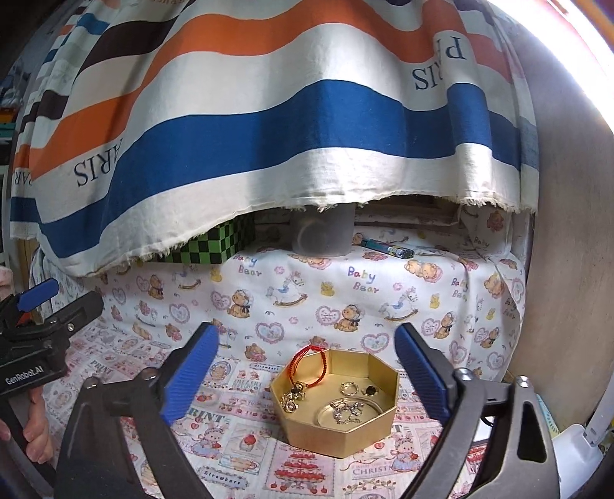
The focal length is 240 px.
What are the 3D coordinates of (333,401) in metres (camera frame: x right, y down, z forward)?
(0.028, 0.150, 0.214)

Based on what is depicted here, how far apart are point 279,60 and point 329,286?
0.26 m

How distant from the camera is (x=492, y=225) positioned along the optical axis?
0.28 m

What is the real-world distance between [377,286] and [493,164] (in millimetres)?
188

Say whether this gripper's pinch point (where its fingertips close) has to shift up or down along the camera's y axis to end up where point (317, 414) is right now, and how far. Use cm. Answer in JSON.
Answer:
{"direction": "down", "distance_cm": 11.8}

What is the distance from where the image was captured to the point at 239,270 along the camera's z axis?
264 mm

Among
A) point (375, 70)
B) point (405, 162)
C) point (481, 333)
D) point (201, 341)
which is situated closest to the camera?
point (201, 341)

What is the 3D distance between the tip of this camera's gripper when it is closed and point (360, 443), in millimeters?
125

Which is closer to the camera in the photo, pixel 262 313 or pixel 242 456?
pixel 242 456

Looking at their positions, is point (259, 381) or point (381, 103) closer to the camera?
point (381, 103)

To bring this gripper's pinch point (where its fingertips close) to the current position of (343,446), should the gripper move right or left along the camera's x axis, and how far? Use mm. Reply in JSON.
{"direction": "right", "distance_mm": 27}

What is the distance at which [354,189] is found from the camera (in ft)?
0.62

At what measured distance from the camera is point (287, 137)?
0.662 feet

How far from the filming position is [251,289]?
0.883 ft

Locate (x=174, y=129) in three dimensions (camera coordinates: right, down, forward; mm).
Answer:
(-117, -113, 160)

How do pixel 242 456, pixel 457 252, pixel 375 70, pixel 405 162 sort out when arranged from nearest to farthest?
pixel 242 456
pixel 375 70
pixel 405 162
pixel 457 252

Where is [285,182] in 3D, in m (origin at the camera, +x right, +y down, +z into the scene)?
(-0.020, -0.072, 0.213)

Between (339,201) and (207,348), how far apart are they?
14.6 centimetres

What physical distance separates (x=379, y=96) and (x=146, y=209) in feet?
0.80

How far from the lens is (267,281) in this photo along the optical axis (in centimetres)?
26.4

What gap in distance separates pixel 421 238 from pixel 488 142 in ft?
0.66

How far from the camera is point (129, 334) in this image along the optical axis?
30.8cm

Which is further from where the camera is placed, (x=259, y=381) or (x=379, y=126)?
(x=259, y=381)

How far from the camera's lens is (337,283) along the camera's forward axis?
255mm

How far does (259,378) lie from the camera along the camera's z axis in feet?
0.84

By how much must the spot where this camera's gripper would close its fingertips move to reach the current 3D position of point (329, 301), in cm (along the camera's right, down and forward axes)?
(2.4, 1.3, 13.7)

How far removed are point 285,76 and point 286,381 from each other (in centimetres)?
31.9
